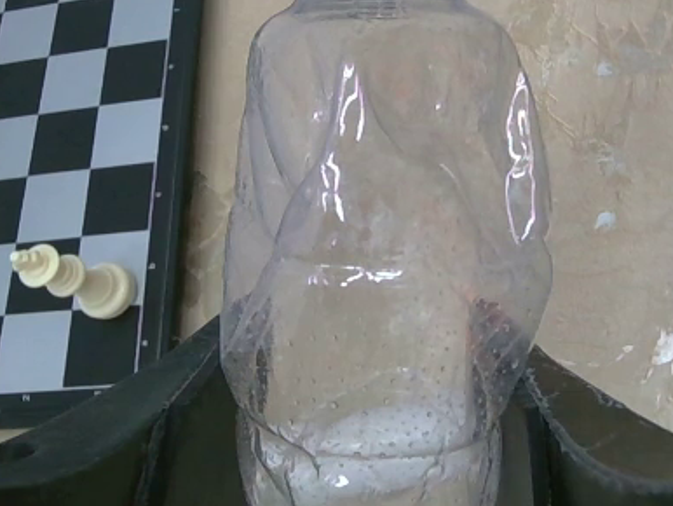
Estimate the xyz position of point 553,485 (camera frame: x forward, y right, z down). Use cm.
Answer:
(6.8, 2.2, 2.3)

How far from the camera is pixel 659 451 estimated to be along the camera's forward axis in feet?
0.23

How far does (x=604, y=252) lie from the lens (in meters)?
0.28

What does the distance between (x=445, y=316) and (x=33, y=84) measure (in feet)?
1.15

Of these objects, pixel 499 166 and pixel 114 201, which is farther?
pixel 114 201

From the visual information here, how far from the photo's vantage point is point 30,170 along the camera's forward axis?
35.8 cm

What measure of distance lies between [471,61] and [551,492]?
5.6 centimetres

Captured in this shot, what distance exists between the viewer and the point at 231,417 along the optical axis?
0.375 feet

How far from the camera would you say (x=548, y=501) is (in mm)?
70

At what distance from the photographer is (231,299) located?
0.10m

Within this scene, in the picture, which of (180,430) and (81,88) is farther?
(81,88)

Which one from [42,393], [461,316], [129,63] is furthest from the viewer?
[129,63]

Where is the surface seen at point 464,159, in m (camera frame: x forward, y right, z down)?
(0.090, 0.017, -0.013)

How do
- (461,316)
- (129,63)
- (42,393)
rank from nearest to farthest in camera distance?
(461,316), (42,393), (129,63)

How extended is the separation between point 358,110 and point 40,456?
0.176 ft

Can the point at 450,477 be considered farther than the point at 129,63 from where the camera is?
No

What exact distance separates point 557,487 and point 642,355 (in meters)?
0.23

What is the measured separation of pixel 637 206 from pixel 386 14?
234 mm

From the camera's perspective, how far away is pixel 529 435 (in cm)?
8.1

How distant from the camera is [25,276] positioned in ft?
0.90

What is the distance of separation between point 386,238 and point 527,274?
22 mm

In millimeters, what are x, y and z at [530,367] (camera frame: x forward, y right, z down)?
(100, 29, 17)

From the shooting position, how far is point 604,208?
29.0 centimetres
